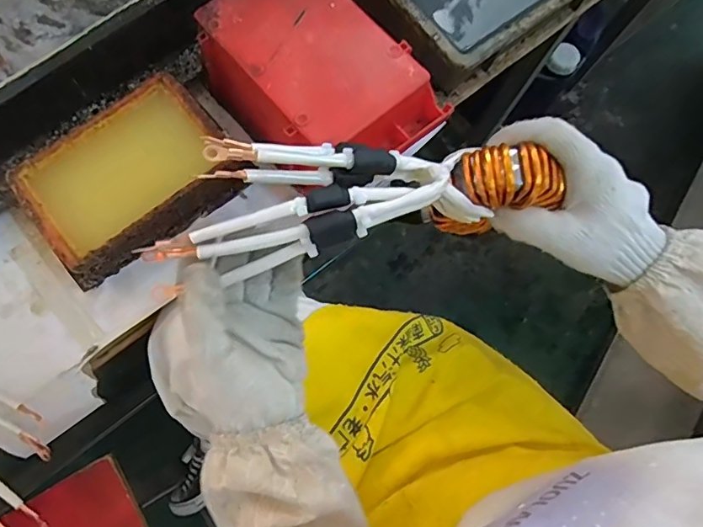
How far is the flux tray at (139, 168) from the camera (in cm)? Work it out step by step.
Endpoints: (43, 235), (215, 122)
Real size ~ 21.9 cm
Apparent size = sqrt((215 - 43)**2 + (235 - 122)**2) = 206 px
Focal length ~ 510 px
Depth = focal length * real size / apparent size = 510 * 21.9 / 206 = 54.2 cm
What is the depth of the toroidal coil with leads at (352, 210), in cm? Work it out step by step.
Endpoints: (200, 176), (565, 184)
Real size ~ 24.8 cm
Apparent size = sqrt((565 - 200)**2 + (184 - 176)**2) = 365 px
Depth = focal length * real size / apparent size = 510 * 24.8 / 365 = 34.7 cm
